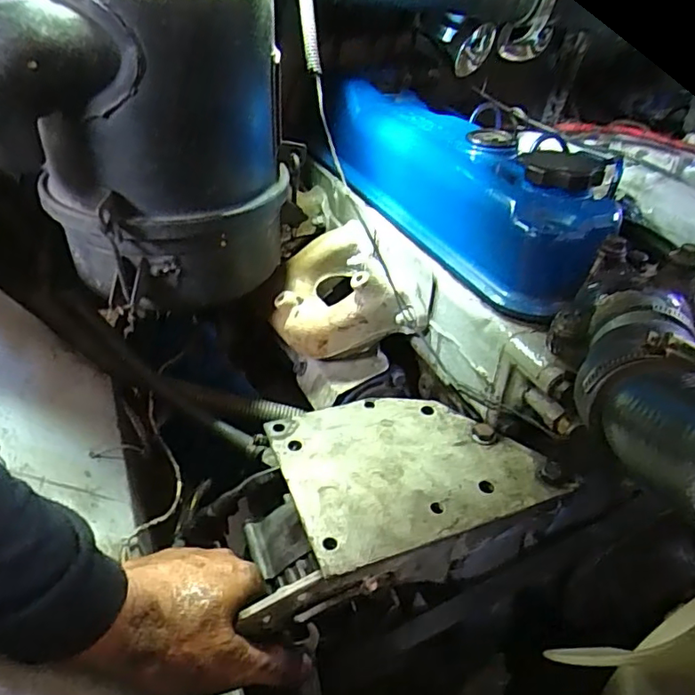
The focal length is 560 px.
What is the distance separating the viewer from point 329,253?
61.4cm

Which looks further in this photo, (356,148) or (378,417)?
(356,148)

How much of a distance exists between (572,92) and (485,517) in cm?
69.0

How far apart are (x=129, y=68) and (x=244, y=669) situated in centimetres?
39.5

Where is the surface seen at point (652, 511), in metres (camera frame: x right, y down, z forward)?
(0.239, 0.128, 0.438)

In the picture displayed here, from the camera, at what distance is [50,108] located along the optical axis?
399 millimetres

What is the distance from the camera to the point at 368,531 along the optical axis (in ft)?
1.194

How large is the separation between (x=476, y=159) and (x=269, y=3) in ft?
0.702

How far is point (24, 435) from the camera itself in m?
0.412

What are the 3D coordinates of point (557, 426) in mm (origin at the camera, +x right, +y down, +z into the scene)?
(147, 55, 393)

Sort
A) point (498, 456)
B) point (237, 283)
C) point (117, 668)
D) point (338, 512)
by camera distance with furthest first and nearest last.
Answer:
point (237, 283) > point (498, 456) > point (338, 512) > point (117, 668)

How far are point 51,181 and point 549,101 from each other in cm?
71.2

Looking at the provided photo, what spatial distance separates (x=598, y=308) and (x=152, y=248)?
1.136 feet

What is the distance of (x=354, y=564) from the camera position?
0.345 m

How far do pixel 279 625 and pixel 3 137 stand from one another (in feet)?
1.198

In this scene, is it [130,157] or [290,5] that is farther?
[290,5]

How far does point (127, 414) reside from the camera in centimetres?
53.0

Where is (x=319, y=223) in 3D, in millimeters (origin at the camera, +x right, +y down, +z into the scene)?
(-35, -155, 700)

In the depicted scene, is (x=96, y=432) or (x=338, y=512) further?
(x=96, y=432)

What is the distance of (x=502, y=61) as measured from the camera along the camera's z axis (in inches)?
28.93

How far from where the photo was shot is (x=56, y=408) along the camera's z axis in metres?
0.461

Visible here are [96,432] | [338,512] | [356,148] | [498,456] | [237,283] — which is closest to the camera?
[338,512]

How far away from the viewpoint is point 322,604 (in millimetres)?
370
